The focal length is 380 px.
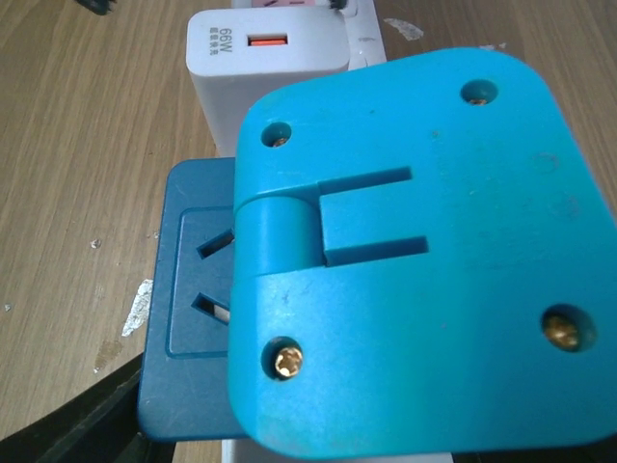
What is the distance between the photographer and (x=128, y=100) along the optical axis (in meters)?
0.21

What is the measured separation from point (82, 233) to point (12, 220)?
3.7cm

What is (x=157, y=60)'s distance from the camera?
225 mm

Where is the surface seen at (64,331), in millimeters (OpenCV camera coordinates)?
(-104, 42, 158)

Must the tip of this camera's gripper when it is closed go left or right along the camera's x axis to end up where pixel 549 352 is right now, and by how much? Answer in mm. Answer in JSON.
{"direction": "right", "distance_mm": 30}

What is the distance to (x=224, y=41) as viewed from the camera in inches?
4.56

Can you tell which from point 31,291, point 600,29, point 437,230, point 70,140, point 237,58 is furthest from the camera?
point 600,29

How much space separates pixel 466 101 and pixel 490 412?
49mm

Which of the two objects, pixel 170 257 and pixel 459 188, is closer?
pixel 459 188

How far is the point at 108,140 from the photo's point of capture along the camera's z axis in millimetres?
200

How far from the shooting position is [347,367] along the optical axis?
0.163 ft

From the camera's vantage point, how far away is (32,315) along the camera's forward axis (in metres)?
0.16

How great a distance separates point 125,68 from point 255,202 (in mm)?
210

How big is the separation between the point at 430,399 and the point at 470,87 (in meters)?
0.05

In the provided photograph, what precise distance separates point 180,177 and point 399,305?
0.06m

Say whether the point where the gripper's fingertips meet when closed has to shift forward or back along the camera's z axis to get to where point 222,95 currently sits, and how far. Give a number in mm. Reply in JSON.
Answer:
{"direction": "forward", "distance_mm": 22}

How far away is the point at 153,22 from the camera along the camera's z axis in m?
0.24

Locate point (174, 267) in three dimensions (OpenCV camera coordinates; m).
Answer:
(-0.027, 0.007, 0.077)

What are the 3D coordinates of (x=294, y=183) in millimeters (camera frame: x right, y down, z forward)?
(-3, -8, 62)

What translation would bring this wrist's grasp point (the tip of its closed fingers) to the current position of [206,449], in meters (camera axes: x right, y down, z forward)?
(-0.039, 0.048, 0.044)

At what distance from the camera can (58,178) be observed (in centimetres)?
19.0

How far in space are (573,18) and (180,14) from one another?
25.6 cm

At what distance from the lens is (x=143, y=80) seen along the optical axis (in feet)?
0.72

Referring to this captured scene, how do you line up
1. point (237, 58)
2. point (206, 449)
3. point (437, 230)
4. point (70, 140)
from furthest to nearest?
point (70, 140) → point (206, 449) → point (237, 58) → point (437, 230)

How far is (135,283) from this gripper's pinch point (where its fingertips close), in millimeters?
106

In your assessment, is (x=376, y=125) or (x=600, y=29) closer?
(x=376, y=125)
